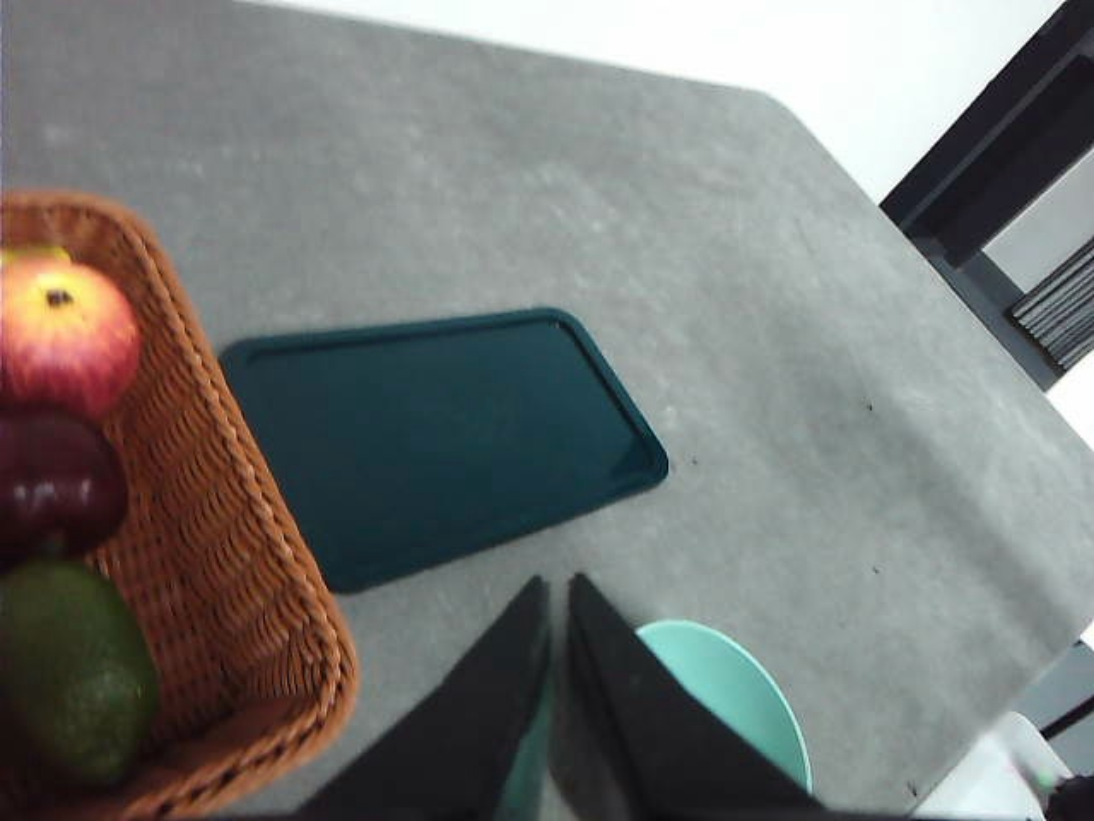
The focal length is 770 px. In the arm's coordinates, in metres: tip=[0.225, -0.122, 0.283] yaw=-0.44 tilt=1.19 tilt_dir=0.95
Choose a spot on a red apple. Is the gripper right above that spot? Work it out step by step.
Red apple: pixel (70, 334)
Spot straight below the gripper: below the image
Error right in the image ≈ -0.146 m
Error up in the image ≈ 0.183 m
Image right, in the arm's axes = (cos(yaw), sin(yaw)) = (cos(-0.44), sin(-0.44)) = (0.905, -0.426)
Image up, in the arm's axes = (-sin(yaw), cos(yaw)) = (0.426, 0.905)
Move = error right × image right + error up × image up = -0.146 × (0.905, -0.426) + 0.183 × (0.426, 0.905) = (-0.054, 0.228) m
New position = tip + move = (0.225, -0.122) + (-0.054, 0.228) = (0.171, 0.106) m
Length of the move = √((-0.054)² + 0.228²) = 0.234 m
Lined up (within 0.02 m)? 0.234 ≥ 0.02, so no
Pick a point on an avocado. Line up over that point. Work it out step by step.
Avocado: pixel (77, 671)
Spot straight below the gripper: below the image
Error right in the image ≈ -0.094 m
Error up in the image ≈ 0.059 m
Image right, in the arm's axes = (cos(yaw), sin(yaw)) = (cos(-0.44), sin(-0.44)) = (0.905, -0.426)
Image up, in the arm's axes = (-sin(yaw), cos(yaw)) = (0.426, 0.905)
Move = error right × image right + error up × image up = -0.094 × (0.905, -0.426) + 0.059 × (0.426, 0.905) = (-0.060, 0.093) m
New position = tip + move = (0.225, -0.122) + (-0.060, 0.093) = (0.165, -0.029) m
Length of the move = √((-0.060)² + 0.093²) = 0.111 m
Already lined up (within 0.02 m)? 0.111 ≥ 0.02, so no
